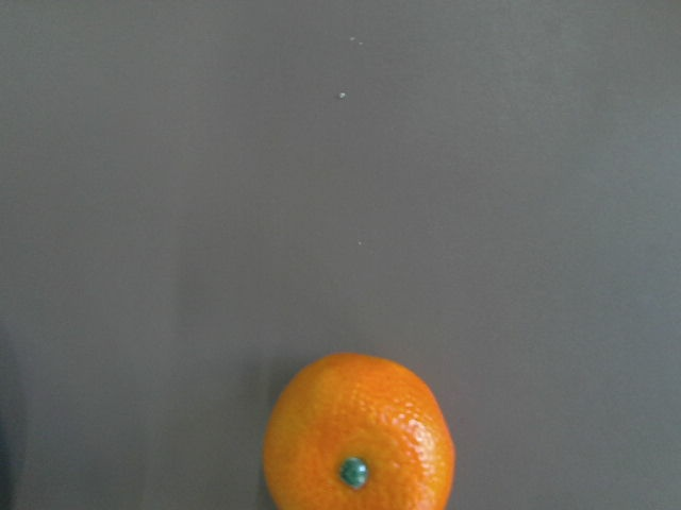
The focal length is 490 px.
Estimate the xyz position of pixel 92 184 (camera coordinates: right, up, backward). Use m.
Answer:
(-0.127, 0.035, -0.250)

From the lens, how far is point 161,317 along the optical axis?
0.779 ft

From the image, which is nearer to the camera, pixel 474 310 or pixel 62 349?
pixel 474 310

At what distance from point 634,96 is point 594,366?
0.398ft

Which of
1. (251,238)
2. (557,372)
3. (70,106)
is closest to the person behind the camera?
(557,372)

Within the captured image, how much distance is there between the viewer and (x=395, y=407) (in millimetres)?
180

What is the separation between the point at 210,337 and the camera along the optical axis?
0.233m

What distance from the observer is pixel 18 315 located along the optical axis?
248mm

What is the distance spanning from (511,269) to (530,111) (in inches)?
2.88

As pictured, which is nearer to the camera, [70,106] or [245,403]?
[245,403]

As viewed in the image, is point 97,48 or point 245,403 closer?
point 245,403

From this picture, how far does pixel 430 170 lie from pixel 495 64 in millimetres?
58

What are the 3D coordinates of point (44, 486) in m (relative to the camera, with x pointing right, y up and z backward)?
(-0.144, -0.113, -0.236)

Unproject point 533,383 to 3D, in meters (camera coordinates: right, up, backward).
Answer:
(0.083, -0.056, -0.213)

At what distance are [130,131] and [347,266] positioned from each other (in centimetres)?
13.1

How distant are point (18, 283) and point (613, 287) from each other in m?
0.284

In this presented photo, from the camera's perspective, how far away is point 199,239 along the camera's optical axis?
239 mm

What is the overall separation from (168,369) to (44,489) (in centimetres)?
8.5

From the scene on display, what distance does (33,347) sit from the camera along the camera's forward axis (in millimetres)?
245

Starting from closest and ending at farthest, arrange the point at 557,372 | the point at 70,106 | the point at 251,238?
the point at 557,372, the point at 251,238, the point at 70,106

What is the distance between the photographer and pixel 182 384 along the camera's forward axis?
0.764ft

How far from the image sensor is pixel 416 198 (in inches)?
8.96

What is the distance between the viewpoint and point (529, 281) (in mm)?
217
